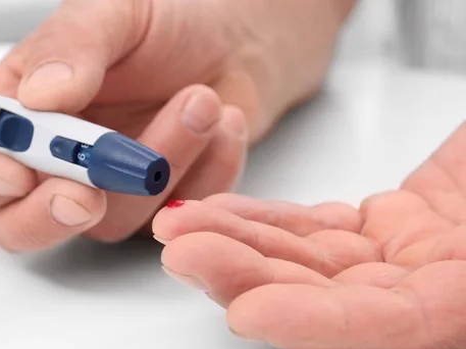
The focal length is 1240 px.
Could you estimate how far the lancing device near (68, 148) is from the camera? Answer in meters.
0.490 meters.
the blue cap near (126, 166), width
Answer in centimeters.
2.0 centimeters.
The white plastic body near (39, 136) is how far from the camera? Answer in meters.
0.501 meters.
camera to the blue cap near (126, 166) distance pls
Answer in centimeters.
47.1 centimeters.
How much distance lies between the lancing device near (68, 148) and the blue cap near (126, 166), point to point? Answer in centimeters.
3.1 centimeters.
